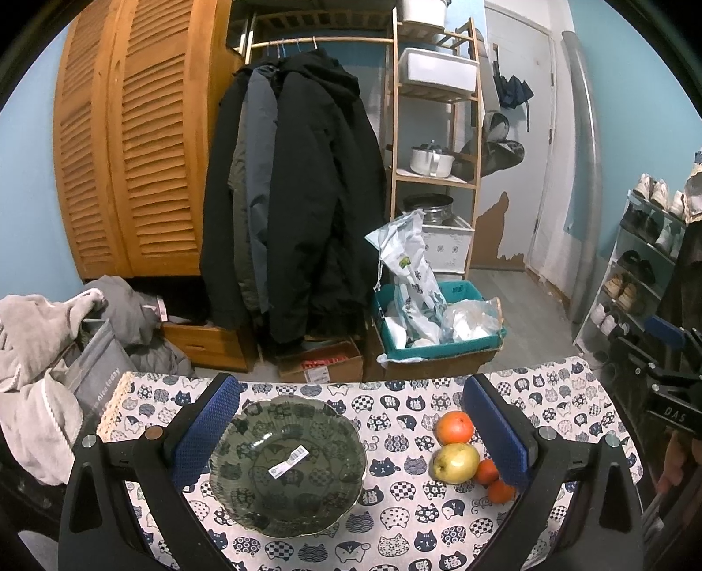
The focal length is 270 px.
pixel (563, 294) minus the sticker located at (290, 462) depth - 1124 mm
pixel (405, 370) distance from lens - 661 mm
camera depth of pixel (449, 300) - 881 mm
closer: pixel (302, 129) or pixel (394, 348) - Pixel (302, 129)
